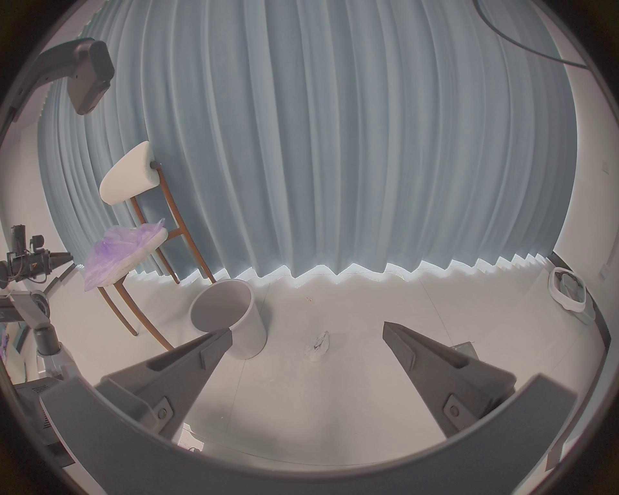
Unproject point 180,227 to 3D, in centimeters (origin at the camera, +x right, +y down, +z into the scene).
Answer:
(-58.2, -9.6, 63.7)

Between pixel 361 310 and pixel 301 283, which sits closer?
pixel 361 310

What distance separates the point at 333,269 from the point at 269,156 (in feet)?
2.019

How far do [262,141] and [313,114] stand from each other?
0.205 metres

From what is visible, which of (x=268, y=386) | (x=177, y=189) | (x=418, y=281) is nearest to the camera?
(x=268, y=386)

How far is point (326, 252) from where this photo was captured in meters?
0.825

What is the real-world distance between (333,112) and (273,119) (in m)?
0.204

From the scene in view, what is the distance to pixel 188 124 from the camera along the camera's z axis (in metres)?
0.475

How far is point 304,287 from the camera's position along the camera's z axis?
80.1cm

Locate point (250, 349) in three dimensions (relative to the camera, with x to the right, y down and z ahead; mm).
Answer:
(-198, 348, 499)

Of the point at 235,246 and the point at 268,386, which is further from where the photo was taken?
the point at 235,246

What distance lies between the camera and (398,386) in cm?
40.6

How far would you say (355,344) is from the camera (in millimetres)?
553

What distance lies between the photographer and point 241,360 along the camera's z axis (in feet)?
1.663

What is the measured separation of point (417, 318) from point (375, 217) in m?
0.481

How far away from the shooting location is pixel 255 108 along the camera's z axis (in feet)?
1.521

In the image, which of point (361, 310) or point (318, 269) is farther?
point (318, 269)

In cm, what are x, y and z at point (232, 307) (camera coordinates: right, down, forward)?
(-30.4, 23.7, 60.9)

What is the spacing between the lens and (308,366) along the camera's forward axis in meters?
0.496

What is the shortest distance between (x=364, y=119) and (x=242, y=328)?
0.784m

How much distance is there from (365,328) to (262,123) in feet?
2.818

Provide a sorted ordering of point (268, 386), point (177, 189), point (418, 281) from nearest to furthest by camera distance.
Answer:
point (268, 386) < point (177, 189) < point (418, 281)

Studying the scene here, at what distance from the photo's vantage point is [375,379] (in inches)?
17.25
